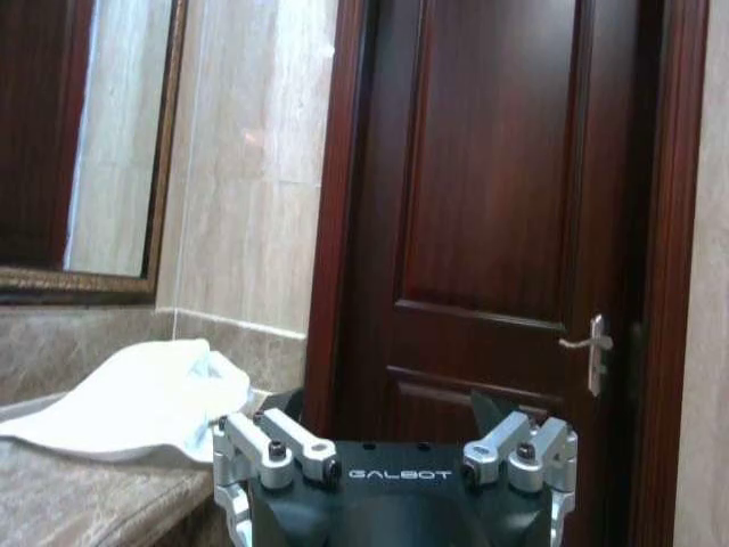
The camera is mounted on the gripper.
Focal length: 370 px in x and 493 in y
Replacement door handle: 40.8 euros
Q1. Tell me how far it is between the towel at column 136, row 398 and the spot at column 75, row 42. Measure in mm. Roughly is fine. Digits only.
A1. 954

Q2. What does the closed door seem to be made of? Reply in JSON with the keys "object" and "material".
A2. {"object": "door", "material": "wood"}

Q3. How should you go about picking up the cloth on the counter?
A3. I should pinch a raised fold of the cloth gently and lift it slowly so it doesn't drag or snag.

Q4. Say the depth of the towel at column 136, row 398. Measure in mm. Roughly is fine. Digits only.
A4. 609

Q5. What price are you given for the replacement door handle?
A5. The replacement door handle is listed at 40.8 euros.

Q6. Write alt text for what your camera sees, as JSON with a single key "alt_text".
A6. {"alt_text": "A robot gripper in front of a stone-look counter with a white cloth on it, beside a framed mirror and a dark reddish-brown door."}

